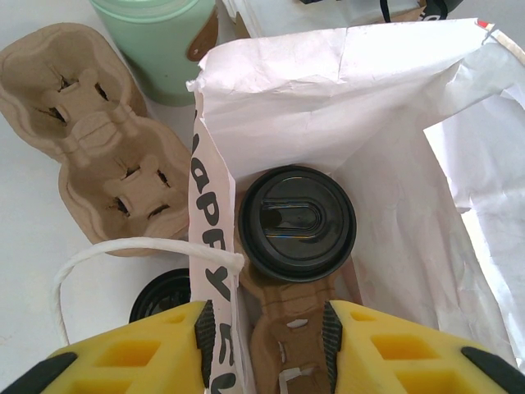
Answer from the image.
Operator: How far does the TCP still need to travel forward to reach the level of the brown cardboard carrier? Measure in centimeters. Just the number.
Robot: 15.7
Operator: sideways and vertical correction to aim the gripper at the brown cardboard carrier? Measure in centimeters. Just the number. Positive means right and up.
Robot: 2.1, -17.9
Operator: If the hand keeps moving straight where it points, how far until the fingertips are level with the black lid? Measure in centimeters. Just the number.
Robot: 13.3
Operator: Relative to the claw's center line in the wrist camera, how far up or down is the mint-green cup? Measure in centimeters. Just the number. Positive means up.
Robot: 7.3
Operator: From this vantage point, how far off is the mint-green cup? Measure in centimeters. Just the number.
Robot: 27.0
Operator: The mint-green cup is on the left or the right of the end effector?
Robot: left
